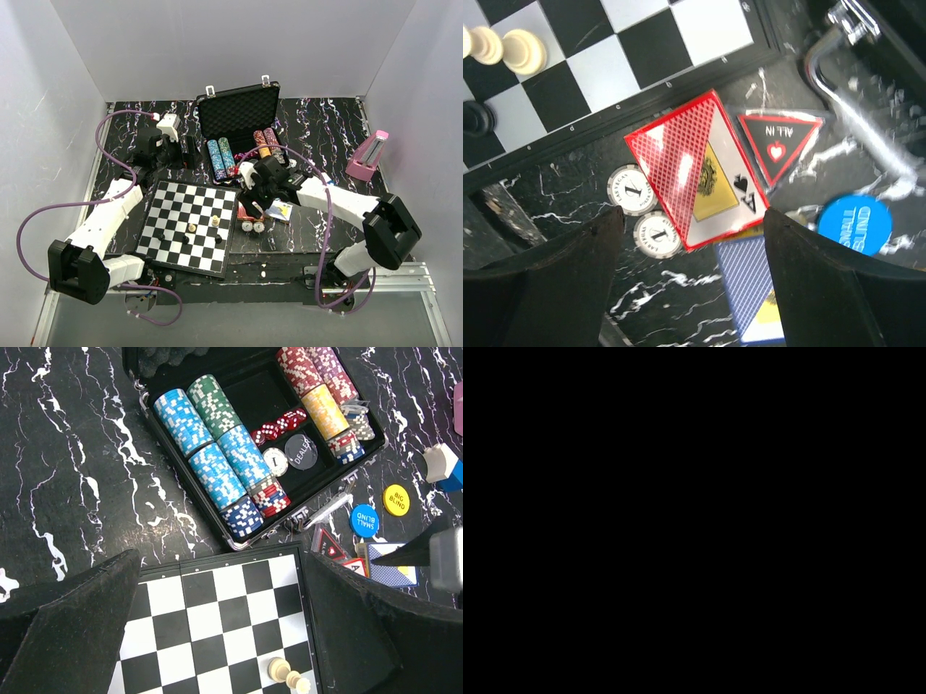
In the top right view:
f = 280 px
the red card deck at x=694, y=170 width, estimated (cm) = 6.5
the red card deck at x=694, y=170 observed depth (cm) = 18.3
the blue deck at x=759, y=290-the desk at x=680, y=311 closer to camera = blue deck
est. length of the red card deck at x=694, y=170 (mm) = 92
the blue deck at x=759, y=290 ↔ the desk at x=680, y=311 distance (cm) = 7.7
